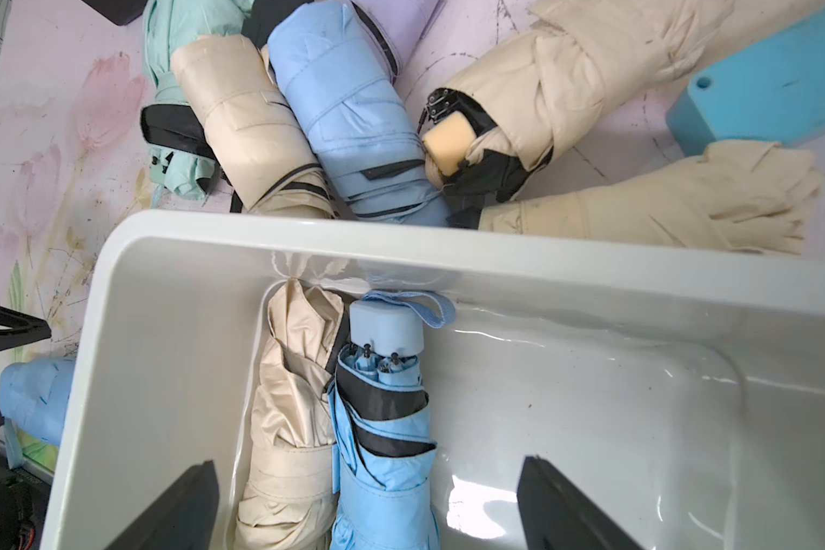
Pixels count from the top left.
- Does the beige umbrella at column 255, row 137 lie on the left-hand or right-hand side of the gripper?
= left
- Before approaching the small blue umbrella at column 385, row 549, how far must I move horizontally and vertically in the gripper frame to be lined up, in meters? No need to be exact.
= 0.01 to the right, then 0.11 down
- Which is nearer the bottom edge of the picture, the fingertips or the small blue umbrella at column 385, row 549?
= the small blue umbrella at column 385, row 549
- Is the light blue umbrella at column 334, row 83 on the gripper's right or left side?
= left
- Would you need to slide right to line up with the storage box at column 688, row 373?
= yes
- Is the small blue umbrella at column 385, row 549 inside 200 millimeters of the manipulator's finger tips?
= yes
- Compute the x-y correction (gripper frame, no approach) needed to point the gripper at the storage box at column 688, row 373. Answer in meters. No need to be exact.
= 0.17 to the right, then 0.04 down
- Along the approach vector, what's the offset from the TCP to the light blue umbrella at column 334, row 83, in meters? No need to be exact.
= 0.18
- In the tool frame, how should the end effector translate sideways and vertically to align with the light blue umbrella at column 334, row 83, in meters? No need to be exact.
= 0.02 to the left, then 0.09 up
